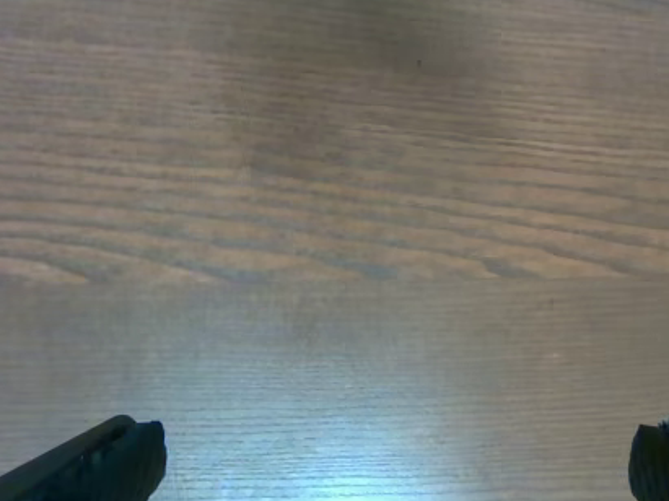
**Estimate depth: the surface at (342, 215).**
Roughly 33.6 centimeters from the viewpoint.

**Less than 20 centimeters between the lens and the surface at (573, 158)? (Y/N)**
N.

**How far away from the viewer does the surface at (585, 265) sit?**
It's roughly 34.5 centimeters from the lens.

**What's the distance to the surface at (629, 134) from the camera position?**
Somewhere near 35.2 centimeters.

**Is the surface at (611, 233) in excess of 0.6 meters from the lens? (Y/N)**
N.

